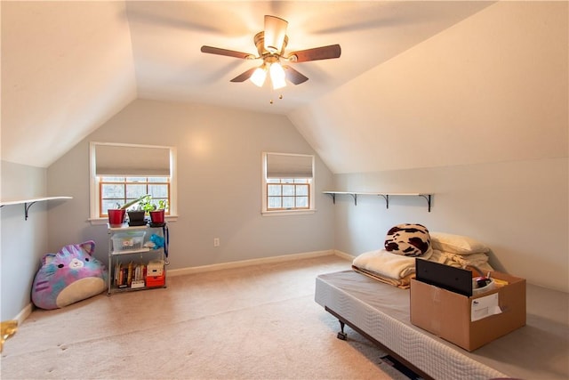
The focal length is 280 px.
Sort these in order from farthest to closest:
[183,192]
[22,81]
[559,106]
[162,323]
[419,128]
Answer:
1. [183,192]
2. [419,128]
3. [162,323]
4. [559,106]
5. [22,81]

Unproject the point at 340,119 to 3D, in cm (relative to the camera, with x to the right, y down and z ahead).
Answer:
(77, -97, 384)

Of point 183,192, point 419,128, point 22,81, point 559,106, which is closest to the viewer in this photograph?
point 22,81

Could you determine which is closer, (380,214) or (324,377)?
(324,377)

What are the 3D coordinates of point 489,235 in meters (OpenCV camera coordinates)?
(2.14, 0.47, 2.91)

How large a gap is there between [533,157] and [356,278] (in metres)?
1.96

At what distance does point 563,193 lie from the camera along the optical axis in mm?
2383

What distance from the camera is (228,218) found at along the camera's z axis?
4293 mm

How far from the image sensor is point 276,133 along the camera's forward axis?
462cm

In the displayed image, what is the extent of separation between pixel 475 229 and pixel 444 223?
1.17 ft

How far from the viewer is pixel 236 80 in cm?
252

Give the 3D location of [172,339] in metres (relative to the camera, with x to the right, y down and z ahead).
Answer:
(-0.92, 1.23, 2.30)

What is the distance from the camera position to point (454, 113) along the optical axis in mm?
2689

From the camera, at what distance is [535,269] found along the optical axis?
256 cm

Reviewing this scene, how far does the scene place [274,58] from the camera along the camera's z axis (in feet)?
7.22

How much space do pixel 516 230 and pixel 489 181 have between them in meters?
0.53

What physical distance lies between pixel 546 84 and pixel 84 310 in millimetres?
4478

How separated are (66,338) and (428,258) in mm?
3346

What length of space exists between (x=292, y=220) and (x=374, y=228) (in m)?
1.34

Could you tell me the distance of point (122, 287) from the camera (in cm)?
335

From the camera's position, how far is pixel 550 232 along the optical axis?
2459 millimetres

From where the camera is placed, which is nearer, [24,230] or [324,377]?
[324,377]

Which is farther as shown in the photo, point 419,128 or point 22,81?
point 419,128
